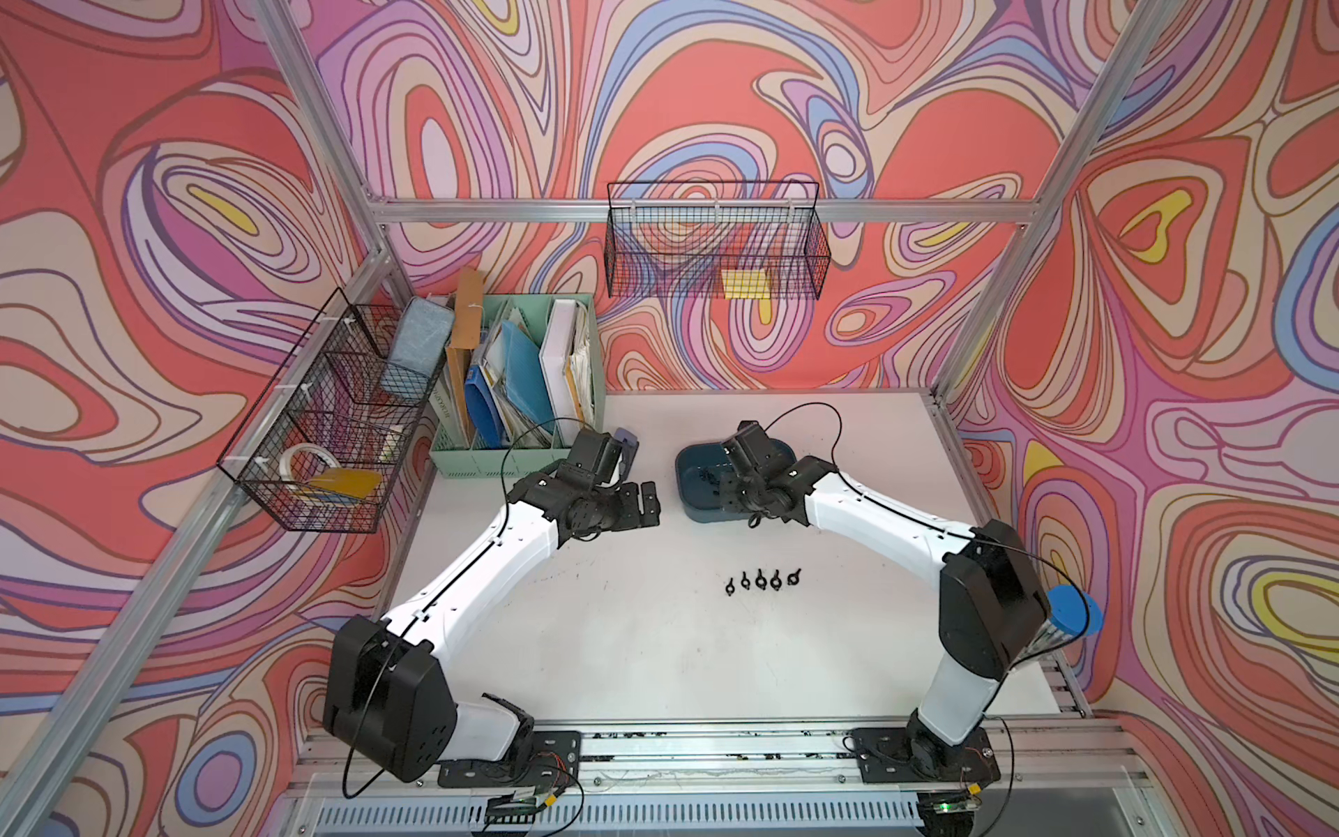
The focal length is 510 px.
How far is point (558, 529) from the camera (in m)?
0.560
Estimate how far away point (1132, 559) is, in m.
0.744
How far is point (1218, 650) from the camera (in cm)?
63.2
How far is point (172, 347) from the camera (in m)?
0.570
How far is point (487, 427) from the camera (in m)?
1.023
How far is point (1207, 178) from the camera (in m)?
0.640
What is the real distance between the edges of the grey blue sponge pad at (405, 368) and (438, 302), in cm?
11.9
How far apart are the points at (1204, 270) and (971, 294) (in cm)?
44.4
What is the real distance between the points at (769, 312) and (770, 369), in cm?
15.8
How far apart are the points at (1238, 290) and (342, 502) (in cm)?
111.5
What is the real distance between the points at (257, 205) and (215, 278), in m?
0.135
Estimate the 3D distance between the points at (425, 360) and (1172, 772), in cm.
124.4
